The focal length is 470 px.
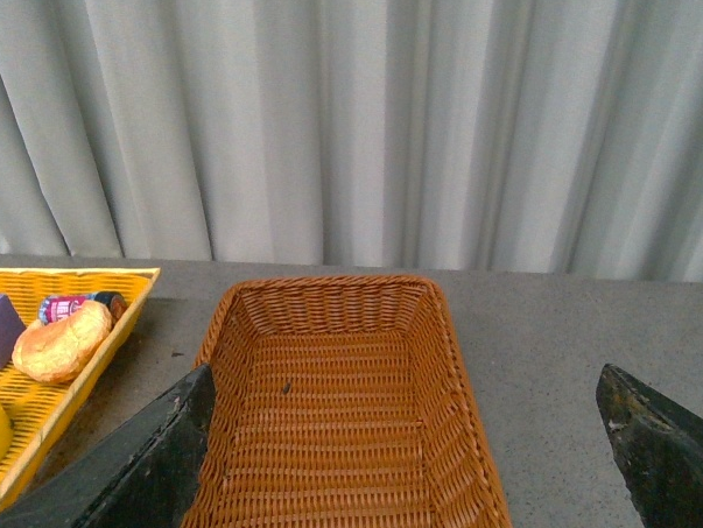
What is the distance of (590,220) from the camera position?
66.8 centimetres

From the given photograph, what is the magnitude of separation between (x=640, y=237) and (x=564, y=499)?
0.419m

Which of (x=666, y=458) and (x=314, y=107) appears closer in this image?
(x=666, y=458)

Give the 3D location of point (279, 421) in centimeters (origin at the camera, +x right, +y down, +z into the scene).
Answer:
(-6.6, 14.4, 42.3)

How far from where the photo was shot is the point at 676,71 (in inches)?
20.91

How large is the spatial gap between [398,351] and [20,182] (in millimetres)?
583

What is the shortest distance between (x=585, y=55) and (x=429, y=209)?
0.267 metres

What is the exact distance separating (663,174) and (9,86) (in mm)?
828

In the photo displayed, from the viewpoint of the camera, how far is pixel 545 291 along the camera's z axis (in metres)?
0.638

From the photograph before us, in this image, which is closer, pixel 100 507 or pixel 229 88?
pixel 100 507

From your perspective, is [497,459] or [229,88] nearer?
[497,459]

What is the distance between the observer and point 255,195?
2.107ft

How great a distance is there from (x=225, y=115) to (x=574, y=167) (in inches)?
17.96

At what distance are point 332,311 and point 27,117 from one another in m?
0.463

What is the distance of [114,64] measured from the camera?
1.813 ft

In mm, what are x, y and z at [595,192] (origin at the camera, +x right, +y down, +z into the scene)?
(345, -101, 650)

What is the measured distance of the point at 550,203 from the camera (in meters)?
0.636

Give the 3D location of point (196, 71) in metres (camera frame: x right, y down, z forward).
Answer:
(-0.194, -0.240, 0.584)

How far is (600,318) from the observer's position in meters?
0.580

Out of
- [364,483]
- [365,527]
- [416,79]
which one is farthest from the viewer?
[416,79]

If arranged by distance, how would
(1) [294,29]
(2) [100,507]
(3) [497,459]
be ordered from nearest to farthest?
(2) [100,507], (3) [497,459], (1) [294,29]

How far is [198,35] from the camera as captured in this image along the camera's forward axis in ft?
1.839

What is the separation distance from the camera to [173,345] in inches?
21.27
